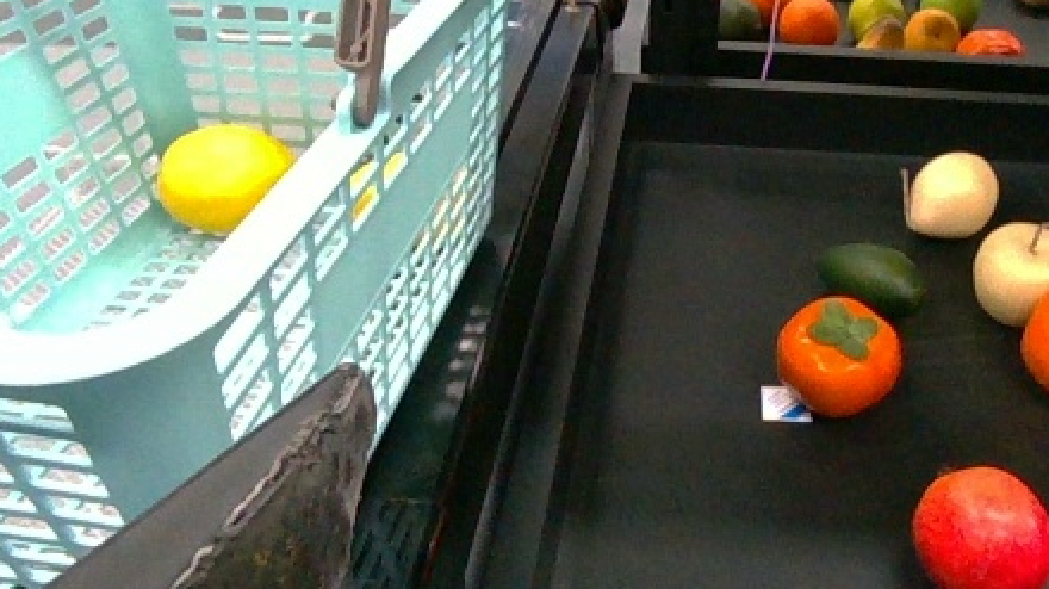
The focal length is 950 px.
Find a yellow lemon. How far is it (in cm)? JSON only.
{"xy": [220, 172], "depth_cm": 52.9}
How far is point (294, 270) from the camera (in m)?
0.293
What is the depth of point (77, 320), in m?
0.499
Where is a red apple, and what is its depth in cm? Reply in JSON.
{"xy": [985, 537], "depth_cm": 52.4}
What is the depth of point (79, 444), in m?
0.254
